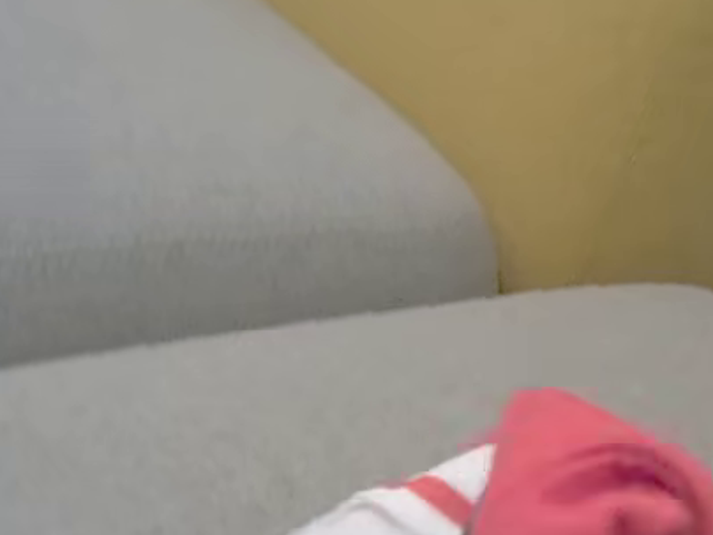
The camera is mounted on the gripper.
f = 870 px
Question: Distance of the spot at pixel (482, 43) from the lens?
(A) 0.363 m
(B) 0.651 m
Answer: (B)

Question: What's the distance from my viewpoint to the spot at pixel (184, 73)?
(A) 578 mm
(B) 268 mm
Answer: (A)

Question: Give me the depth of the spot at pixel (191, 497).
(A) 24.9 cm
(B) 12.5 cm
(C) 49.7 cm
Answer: (A)

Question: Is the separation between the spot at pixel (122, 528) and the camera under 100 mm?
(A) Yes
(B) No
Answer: (B)

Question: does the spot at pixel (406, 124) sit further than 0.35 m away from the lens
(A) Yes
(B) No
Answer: (A)

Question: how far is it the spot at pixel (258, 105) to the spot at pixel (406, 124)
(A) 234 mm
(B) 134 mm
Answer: (B)

